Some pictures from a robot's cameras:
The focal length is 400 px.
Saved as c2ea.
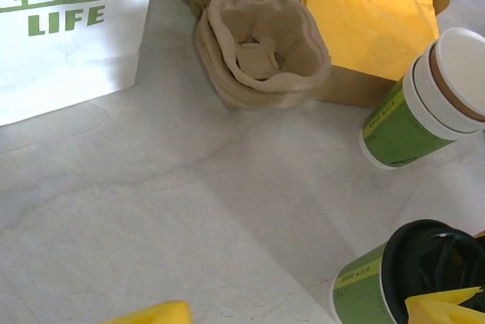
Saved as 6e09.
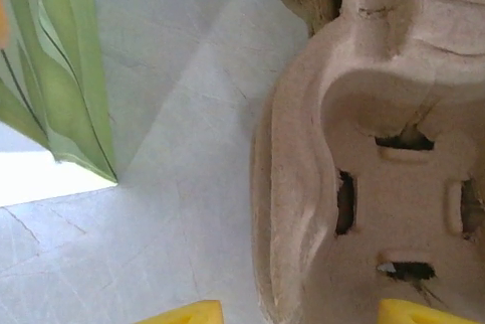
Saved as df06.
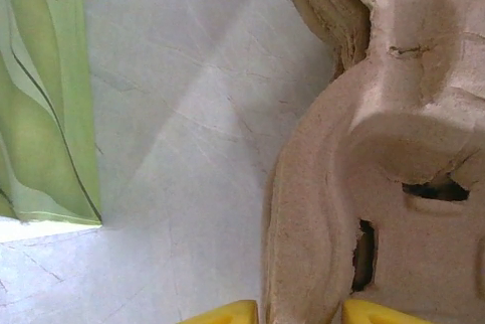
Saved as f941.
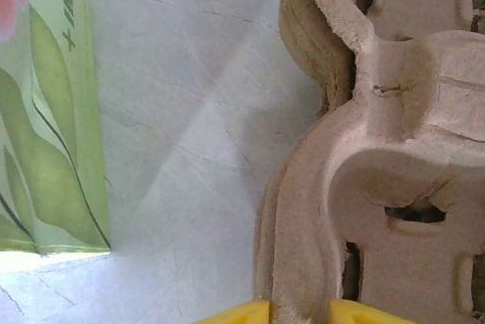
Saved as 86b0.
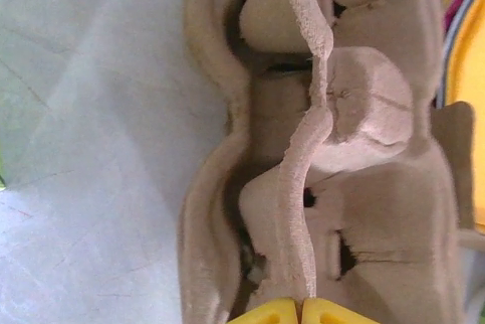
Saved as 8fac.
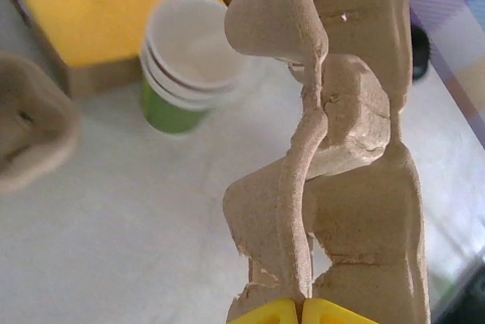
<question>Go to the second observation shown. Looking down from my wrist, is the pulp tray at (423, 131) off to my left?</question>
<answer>No</answer>
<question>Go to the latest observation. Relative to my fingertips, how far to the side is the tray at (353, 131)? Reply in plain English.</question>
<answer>1.7cm to the right to line up with the tray at (353, 131).</answer>
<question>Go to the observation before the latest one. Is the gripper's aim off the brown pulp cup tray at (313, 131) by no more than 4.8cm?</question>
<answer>Yes</answer>
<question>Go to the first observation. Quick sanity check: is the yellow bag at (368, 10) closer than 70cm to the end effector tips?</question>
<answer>Yes</answer>
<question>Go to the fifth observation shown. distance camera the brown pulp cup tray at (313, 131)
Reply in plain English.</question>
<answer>About 10.3cm.</answer>
